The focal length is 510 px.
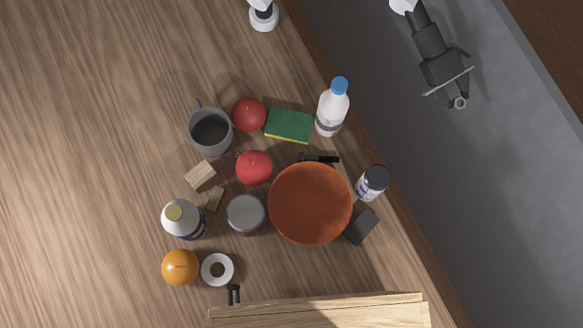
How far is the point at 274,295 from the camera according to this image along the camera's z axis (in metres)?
1.048

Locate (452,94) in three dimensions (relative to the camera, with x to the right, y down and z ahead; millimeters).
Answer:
(384, -167, 1216)

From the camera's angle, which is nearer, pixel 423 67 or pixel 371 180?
pixel 371 180

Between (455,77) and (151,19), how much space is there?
0.694 m

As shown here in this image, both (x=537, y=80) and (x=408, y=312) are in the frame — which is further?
(x=537, y=80)

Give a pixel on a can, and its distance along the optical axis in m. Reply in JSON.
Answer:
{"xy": [246, 215], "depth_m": 0.976}

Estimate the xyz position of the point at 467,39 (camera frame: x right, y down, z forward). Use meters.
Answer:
(0.363, -0.257, 1.054)

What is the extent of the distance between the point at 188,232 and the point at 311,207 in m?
0.277

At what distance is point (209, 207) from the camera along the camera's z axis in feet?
3.468

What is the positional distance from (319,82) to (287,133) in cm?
15.1

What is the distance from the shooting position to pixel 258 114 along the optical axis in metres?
1.073

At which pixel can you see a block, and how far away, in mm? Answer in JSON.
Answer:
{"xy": [215, 199], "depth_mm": 1061}

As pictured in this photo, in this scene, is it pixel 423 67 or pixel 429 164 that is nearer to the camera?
pixel 423 67

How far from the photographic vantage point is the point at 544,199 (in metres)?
1.050

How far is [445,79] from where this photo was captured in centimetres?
102.4

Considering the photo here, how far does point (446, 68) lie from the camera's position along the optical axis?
102.1 centimetres

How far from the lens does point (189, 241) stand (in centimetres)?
107.0

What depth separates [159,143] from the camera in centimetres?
111.8

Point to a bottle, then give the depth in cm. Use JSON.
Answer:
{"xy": [183, 220], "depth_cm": 91.8}

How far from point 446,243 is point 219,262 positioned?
3.058 ft

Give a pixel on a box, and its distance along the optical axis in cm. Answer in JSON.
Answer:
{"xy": [361, 227], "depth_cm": 105.6}
